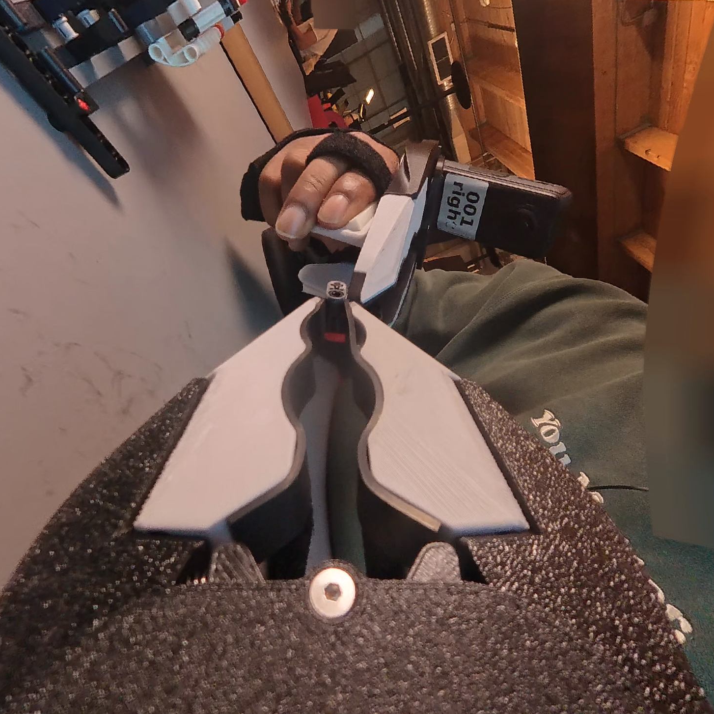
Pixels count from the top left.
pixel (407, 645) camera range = 0.049 m.
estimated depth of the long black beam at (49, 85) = 0.145 m.
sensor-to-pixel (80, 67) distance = 0.168 m.
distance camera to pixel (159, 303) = 0.179 m.
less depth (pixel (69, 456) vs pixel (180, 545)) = Pixel (180, 545).
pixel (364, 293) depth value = 0.155 m.
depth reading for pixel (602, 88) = 3.552 m.
